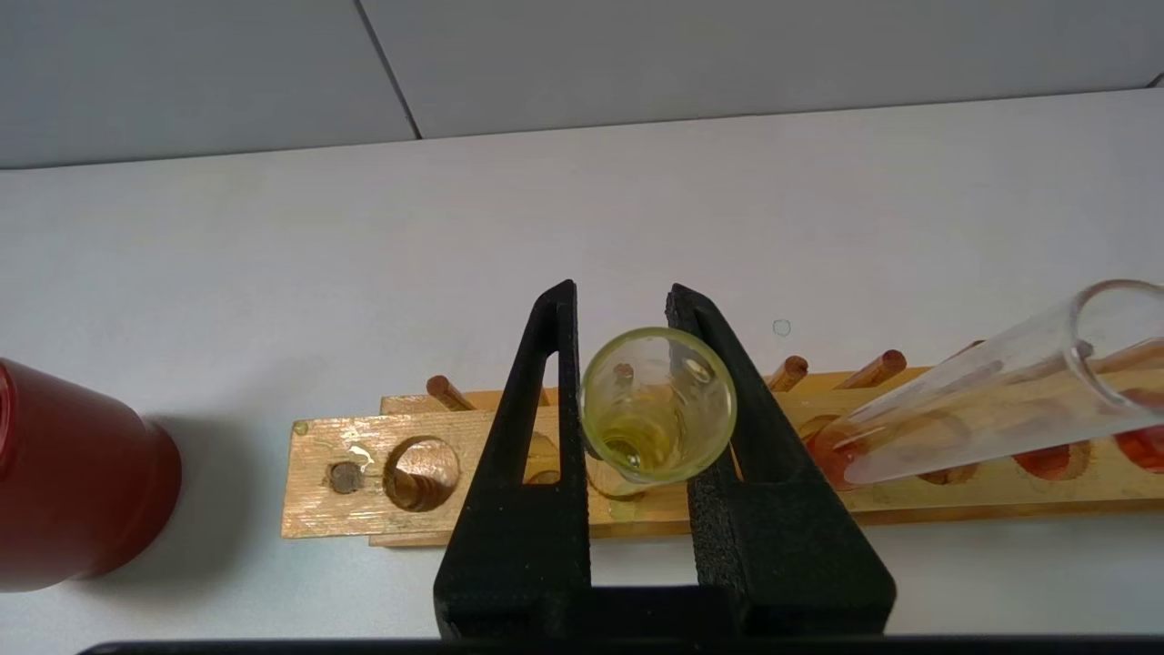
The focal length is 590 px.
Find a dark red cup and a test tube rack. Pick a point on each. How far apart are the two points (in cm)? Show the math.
Dark red cup: pixel (91, 462), depth ≈ 21.5 cm
Test tube rack: pixel (382, 467), depth ≈ 17.6 cm
Offset across the image ≈ 12.2 cm
Depth offset = 21.5 − 17.6 = 3.9 cm
Distance = √(offset across the image² + depth offset²) = √(12.2² + 3.9²) = 12.8 cm
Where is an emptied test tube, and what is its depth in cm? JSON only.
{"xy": [1057, 385], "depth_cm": 7.7}
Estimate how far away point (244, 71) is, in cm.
29.2
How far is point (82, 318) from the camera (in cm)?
31.2
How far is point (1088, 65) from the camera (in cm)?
30.9
